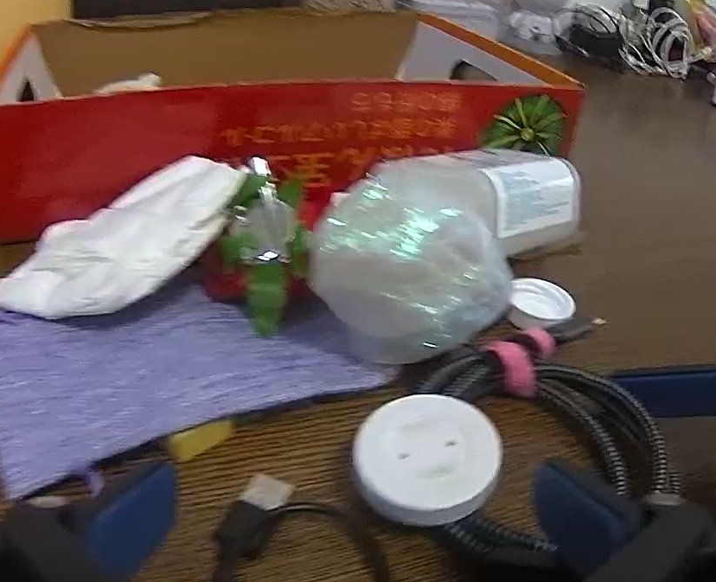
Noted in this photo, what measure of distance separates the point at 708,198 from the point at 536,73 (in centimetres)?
16.6

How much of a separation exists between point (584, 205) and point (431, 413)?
243 millimetres

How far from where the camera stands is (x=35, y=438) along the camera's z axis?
17.4 centimetres

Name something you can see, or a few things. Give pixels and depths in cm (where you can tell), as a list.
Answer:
- shiny plastic bag (414, 266): 20.9 cm
- braided cable coil (604, 422)
- red cardboard box (155, 145): 27.9 cm
- purple pouch (137, 387): 19.7 cm
- thin USB cable (252, 515)
- white cloth (120, 249): 23.2 cm

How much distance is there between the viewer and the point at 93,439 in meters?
0.176

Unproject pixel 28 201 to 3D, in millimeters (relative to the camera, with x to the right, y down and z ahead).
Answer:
(-153, -42, 271)

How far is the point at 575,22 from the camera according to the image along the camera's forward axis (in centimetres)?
81.2

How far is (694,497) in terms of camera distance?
19.1 centimetres

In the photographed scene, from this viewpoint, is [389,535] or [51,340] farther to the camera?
[51,340]

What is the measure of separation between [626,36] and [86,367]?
864mm

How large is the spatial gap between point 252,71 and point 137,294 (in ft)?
1.074

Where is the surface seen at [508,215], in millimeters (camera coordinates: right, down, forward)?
(64, -32, 267)

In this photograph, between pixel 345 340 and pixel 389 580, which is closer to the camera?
pixel 389 580

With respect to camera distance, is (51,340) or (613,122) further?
(613,122)

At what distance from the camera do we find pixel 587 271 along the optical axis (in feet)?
1.016

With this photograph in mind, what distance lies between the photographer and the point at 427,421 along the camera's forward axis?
0.595 feet

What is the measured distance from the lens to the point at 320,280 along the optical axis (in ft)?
0.705

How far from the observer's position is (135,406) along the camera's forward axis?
189mm
